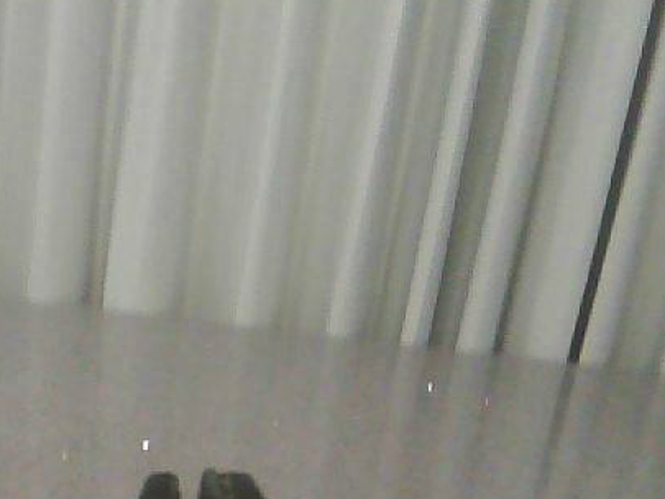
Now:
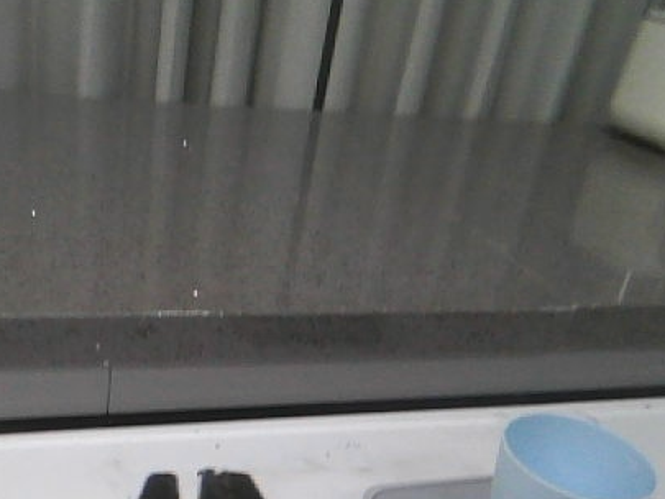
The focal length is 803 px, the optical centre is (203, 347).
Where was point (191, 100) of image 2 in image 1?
[436, 344]
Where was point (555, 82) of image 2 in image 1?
out of view
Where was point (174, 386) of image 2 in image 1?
out of view
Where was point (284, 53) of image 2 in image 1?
[536, 305]
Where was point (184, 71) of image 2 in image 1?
[431, 317]
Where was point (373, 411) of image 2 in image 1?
out of view
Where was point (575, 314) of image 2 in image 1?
out of view
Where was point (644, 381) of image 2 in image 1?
out of view
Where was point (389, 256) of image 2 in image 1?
out of view
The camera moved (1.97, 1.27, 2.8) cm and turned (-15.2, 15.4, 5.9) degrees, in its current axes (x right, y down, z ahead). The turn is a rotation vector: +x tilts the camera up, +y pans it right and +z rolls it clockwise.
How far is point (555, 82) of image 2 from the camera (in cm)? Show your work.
Same point in image 1: out of view, so can't triangulate
Depth ≈ 127.6 cm
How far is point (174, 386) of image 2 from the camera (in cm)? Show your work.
Same point in image 1: out of view, so can't triangulate
Depth ≈ 60.6 cm
